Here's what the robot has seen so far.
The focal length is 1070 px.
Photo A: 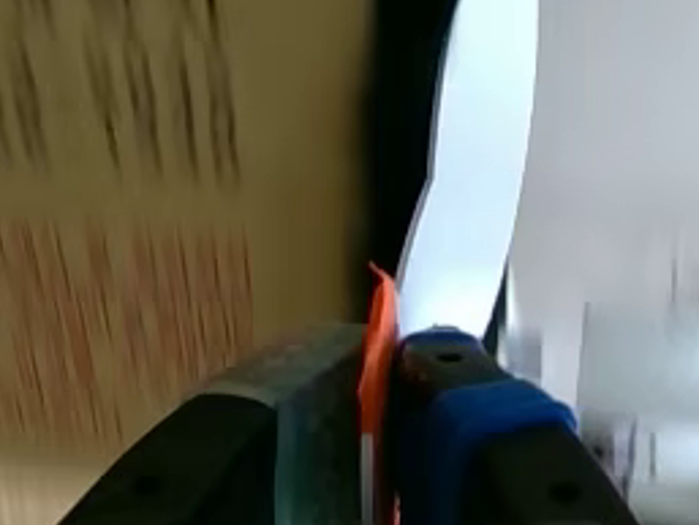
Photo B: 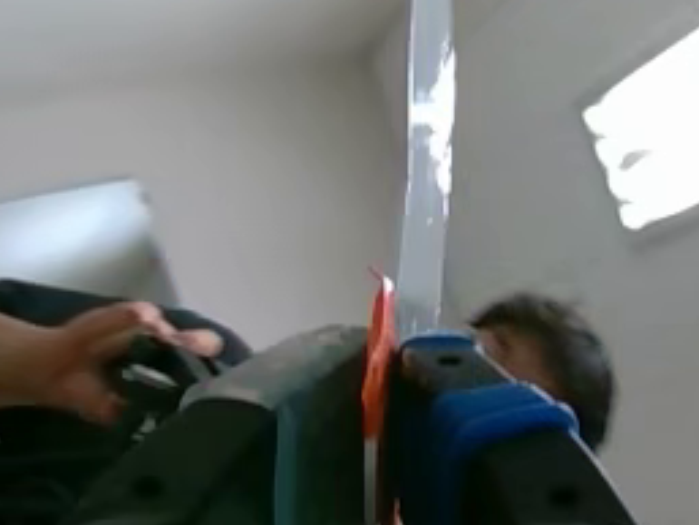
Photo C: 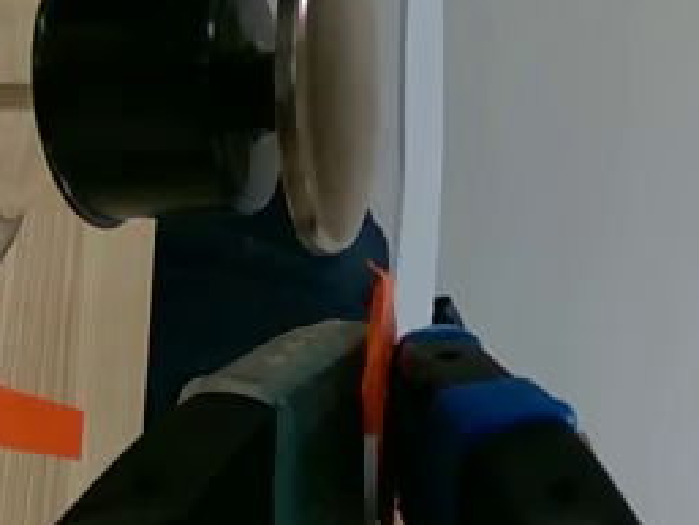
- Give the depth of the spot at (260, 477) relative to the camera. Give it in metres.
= 0.098
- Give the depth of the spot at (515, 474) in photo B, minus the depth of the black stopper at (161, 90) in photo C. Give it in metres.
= -0.052
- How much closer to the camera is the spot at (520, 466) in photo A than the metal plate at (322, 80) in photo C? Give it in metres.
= 0.051
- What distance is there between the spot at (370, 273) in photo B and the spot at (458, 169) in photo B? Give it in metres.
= 0.348
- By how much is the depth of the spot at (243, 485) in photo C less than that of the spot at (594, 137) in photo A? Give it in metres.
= 2.118
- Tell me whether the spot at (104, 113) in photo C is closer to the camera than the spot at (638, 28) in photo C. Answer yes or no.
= yes
